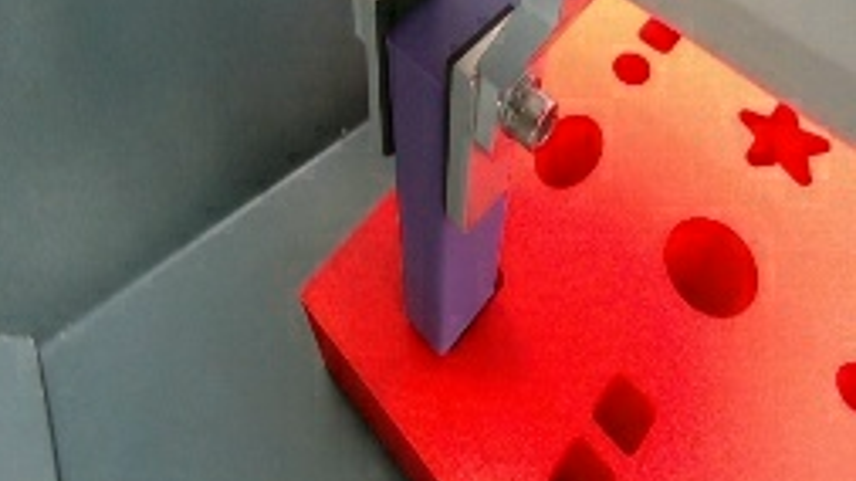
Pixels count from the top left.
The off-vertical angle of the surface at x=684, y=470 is 89°.
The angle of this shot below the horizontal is 55°.
